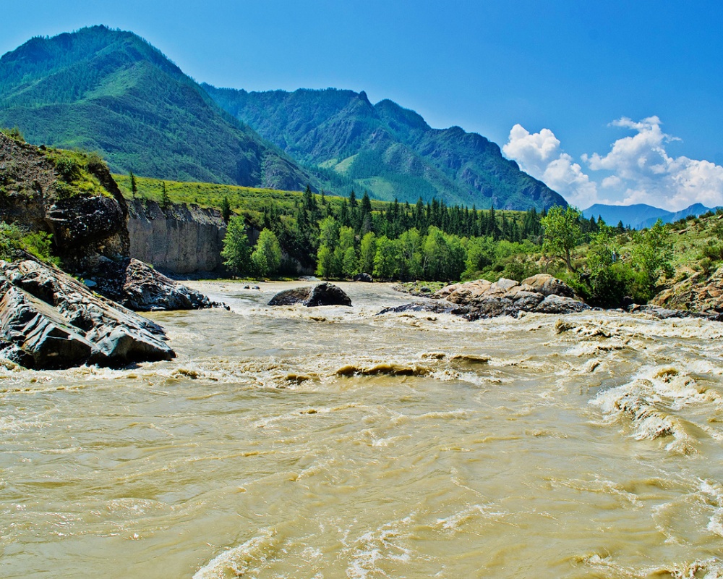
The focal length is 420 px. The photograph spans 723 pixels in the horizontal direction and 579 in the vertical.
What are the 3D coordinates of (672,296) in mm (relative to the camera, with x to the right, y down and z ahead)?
(24681, 546, 33438)

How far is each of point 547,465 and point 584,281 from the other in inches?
1559

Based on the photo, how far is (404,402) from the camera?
11172 mm

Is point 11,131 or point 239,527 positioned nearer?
point 239,527

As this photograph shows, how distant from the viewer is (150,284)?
2948cm

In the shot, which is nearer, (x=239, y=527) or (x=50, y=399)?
(x=239, y=527)

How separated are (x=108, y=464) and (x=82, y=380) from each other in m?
6.05

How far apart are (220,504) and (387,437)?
12.7 ft

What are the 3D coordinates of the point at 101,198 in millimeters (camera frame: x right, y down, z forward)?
(-17888, -6245, 28953)

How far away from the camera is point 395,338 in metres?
22.0

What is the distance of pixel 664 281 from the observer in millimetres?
38312

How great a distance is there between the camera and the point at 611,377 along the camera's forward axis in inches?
544

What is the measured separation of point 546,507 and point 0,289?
16912mm

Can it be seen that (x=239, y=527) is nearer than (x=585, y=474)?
Yes

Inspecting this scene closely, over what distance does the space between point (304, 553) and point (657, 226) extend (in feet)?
162

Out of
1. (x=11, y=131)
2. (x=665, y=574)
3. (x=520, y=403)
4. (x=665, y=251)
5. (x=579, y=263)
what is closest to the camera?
(x=665, y=574)

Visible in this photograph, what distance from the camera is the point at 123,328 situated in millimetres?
14289

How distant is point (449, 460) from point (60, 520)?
5812 mm

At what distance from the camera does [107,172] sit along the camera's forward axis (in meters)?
33.2

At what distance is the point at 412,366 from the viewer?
14648 mm

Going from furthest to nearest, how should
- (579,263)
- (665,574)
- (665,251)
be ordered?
(579,263) → (665,251) → (665,574)

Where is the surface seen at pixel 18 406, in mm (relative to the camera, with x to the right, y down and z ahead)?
(-7575, 2578, 9289)

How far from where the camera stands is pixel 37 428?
819 centimetres
